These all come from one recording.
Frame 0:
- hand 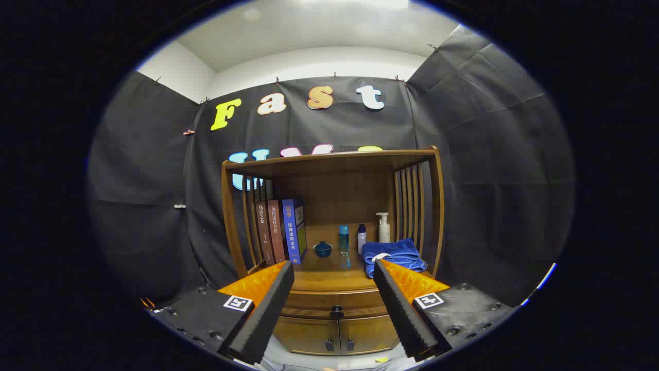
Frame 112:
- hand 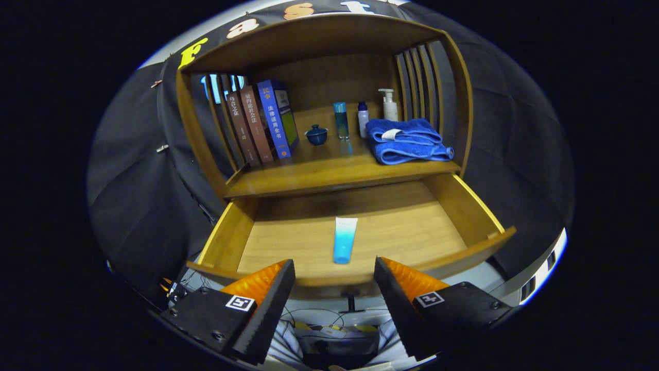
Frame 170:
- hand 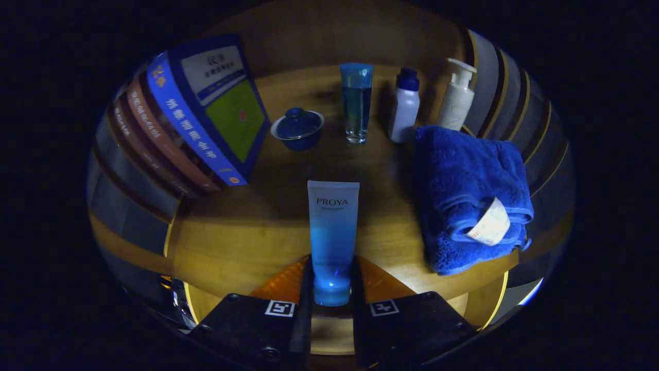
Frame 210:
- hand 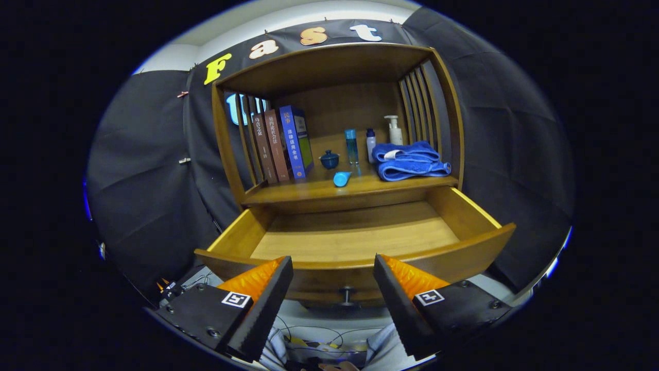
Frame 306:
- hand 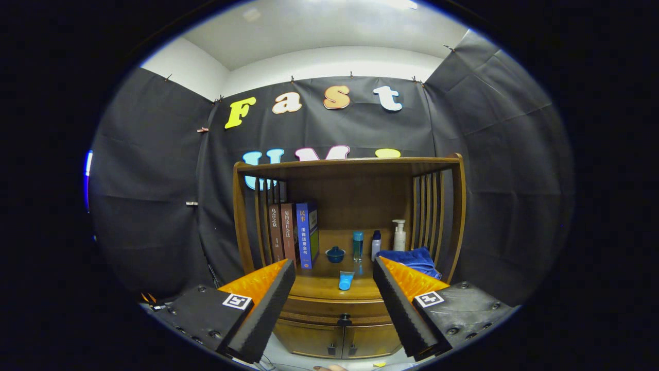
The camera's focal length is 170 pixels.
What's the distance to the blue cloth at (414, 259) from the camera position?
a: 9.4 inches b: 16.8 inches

b

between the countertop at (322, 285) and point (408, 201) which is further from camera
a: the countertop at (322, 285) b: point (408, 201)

b

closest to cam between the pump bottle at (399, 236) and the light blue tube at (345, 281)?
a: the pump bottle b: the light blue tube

b

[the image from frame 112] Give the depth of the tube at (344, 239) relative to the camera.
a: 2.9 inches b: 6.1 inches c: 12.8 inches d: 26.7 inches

c

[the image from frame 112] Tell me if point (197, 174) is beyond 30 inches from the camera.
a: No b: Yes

b

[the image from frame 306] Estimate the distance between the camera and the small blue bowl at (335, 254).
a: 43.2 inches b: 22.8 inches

b

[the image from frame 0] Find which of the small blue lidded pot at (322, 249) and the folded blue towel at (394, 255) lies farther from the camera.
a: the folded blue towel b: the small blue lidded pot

b

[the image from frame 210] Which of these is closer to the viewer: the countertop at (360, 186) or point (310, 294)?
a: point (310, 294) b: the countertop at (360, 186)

a

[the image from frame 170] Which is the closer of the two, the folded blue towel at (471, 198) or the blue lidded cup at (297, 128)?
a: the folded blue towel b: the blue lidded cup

a

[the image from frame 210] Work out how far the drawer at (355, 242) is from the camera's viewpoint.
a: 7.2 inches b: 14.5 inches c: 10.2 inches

b

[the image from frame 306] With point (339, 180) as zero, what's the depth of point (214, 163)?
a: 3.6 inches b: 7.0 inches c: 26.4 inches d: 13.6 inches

d

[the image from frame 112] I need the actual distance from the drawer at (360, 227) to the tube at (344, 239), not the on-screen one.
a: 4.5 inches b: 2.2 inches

b

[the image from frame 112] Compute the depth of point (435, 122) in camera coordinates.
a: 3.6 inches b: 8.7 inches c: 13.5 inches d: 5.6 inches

c

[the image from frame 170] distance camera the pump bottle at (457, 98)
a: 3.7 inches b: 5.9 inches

b

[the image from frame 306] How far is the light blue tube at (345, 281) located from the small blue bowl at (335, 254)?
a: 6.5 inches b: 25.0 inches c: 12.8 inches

a

